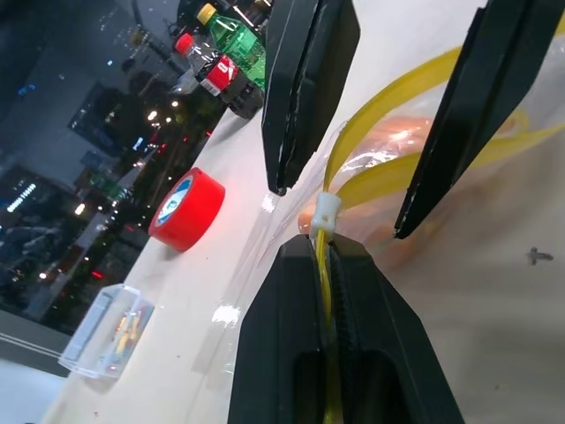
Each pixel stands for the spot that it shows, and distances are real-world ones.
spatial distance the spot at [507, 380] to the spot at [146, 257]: 21.5 in
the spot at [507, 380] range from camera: 4.6 in
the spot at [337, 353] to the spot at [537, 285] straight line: 3.9 in
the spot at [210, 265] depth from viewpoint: 14.2 in
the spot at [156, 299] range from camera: 16.9 in
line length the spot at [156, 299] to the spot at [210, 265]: 4.6 in
